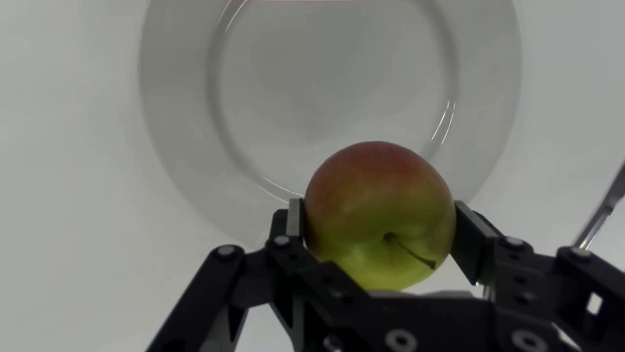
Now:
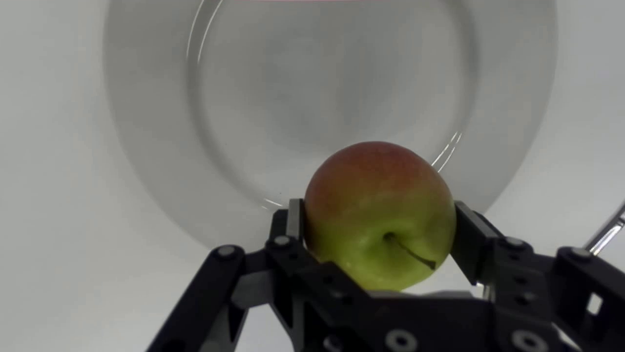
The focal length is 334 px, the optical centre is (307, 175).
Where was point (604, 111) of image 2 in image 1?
[569, 108]
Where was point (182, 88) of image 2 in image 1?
[203, 87]
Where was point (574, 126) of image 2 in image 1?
[546, 122]
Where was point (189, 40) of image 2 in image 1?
[211, 48]
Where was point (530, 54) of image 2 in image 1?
[496, 55]
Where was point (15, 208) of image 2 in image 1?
[42, 201]
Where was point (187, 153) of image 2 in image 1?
[204, 144]
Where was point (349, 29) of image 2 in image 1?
[345, 39]
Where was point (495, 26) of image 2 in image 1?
[465, 34]
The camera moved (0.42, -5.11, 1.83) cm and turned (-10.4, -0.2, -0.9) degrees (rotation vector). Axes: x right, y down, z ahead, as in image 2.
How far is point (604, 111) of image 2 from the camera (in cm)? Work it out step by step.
Match in image 1: (569, 108)
Lens distortion: small
With the camera's turn undone = (569, 108) rotated by (10.4, 0.2, 0.9) degrees = (587, 46)
Disparity in y = 46 - 111 = -65 px
Pixels from centre = 46 - 175 = -129 px
Depth = (focal length * move down - pixels from centre * move ahead) / disparity = (334 * (-5.11) - (-129) * 1.83) / (-65) = (-1706.74 - (-236.07)) / (-65) = -1470.67 / (-65) = 22.6 cm
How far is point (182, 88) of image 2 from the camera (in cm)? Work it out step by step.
Match in image 1: (203, 87)
Lens distortion: small
With the camera's turn undone = (203, 87) rotated by (10.4, 0.2, 0.9) degrees = (199, 16)
Disparity in y = 16 - 88 = -72 px
Pixels from centre = 16 - 175 = -159 px
Depth = (focal length * move down - pixels from centre * move ahead) / disparity = (334 * (-5.11) - (-159) * 1.83) / (-72) = (-1706.74 - (-290.97)) / (-72) = -1415.77 / (-72) = 19.7 cm
